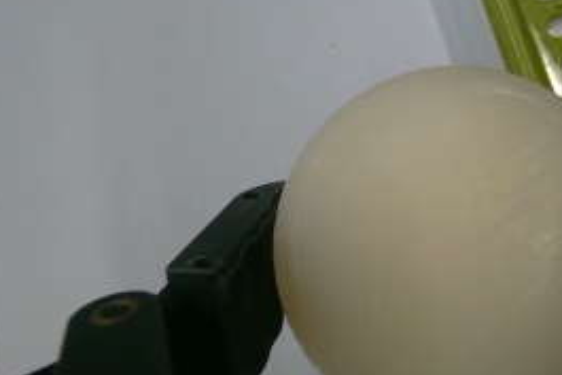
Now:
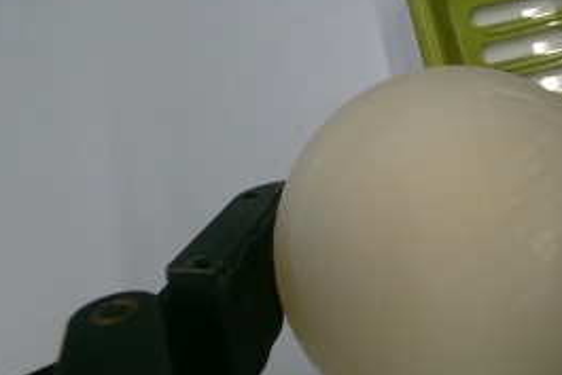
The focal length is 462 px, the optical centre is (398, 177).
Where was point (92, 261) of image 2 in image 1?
[120, 191]
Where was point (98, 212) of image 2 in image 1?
[125, 141]
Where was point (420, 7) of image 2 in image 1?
out of view
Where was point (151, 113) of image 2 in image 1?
[176, 39]
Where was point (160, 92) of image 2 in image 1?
[184, 18]
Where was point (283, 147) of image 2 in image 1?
[315, 64]
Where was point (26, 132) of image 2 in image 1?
[48, 66]
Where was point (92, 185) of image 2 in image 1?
[117, 114]
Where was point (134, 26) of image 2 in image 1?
out of view
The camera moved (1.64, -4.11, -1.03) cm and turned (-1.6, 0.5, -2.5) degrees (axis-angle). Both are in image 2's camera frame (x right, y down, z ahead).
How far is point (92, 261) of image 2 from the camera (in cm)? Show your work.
Match in image 1: (120, 191)
Lens distortion: small
With the camera's turn undone = (120, 191) rotated by (1.6, -0.5, 2.5) degrees = (114, 166)
Disparity in y = 166 - 261 = -95 px
Pixels from centre = 166 - 177 = -11 px
Depth = (focal length * move down - pixels from centre * move ahead) / disparity = (462 * (-4.11) - (-11) * (-1.03)) / (-95) = (-1898.82 - 11.33) / (-95) = -1910.15 / (-95) = 20.1 cm
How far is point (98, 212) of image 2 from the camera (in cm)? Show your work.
Match in image 1: (125, 141)
Lens distortion: small
With the camera's turn undone = (125, 141) rotated by (1.6, -0.5, 2.5) degrees = (121, 116)
Disparity in y = 116 - 212 = -96 px
Pixels from centre = 116 - 177 = -61 px
Depth = (focal length * move down - pixels from centre * move ahead) / disparity = (462 * (-4.11) - (-61) * (-1.03)) / (-96) = (-1898.82 - 62.83) / (-96) = -1961.65 / (-96) = 20.4 cm
